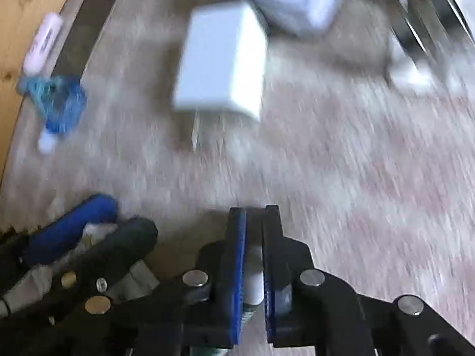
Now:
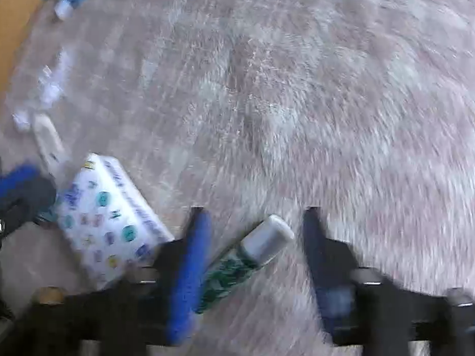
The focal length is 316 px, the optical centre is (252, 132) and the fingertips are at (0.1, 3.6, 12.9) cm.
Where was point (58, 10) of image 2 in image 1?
[41, 141]
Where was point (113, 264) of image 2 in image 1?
out of view
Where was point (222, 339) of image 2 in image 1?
out of view
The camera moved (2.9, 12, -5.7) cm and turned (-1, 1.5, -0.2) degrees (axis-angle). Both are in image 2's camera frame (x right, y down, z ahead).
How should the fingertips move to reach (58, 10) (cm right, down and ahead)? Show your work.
In image 1: (41, 141)
Lens distortion: too large to triangulate
Depth ≈ 24.4 cm
Right of the camera ≈ -18.5 cm
Down from the camera ≈ -11.7 cm
From the fingertips = (right, down, depth) - fingertips = (-18.5, -11.7, 24.4) - (0.1, 3.6, 12.9) = (-18.6, -15.3, 11.5) cm
Between the fingers? no
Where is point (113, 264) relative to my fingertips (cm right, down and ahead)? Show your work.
In image 1: out of view, so can't triangulate
Depth ≈ 15.4 cm
Right of the camera ≈ -7.8 cm
Down from the camera ≈ 7.4 cm
From the fingertips = (right, down, depth) - fingertips = (-7.8, 7.4, 15.4) - (0.1, 3.6, 12.9) = (-7.9, 3.8, 2.5) cm
Between the fingers? no
